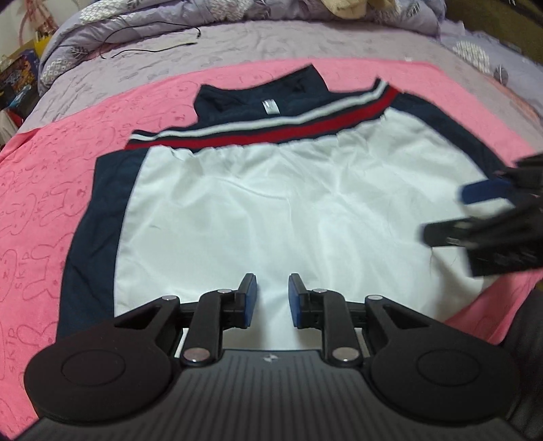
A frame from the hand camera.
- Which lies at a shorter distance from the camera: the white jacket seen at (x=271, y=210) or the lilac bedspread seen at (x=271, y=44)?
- The white jacket
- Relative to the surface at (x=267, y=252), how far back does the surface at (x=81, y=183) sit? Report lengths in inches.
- 3.3 in
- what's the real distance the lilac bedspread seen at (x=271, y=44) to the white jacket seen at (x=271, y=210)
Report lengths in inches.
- 21.6 in
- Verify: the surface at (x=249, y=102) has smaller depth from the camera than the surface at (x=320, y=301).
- No
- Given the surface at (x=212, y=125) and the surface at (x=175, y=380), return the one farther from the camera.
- The surface at (x=212, y=125)
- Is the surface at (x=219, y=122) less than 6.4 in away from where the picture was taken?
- No
